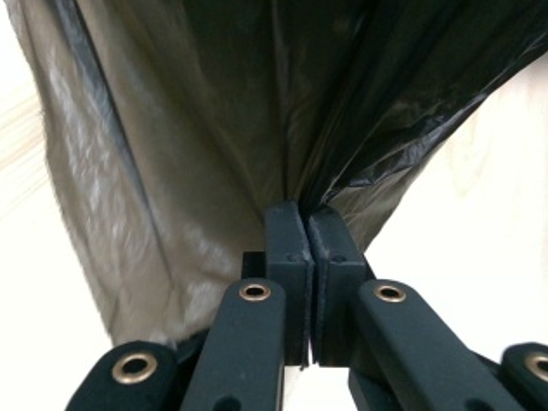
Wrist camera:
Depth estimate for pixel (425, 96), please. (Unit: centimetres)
8.8 cm
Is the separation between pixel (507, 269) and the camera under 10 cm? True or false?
False
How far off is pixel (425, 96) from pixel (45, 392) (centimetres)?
17.2 cm
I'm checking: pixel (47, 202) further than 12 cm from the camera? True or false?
True
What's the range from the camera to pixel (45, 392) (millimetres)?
147 mm
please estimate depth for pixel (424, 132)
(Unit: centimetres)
9.7 cm
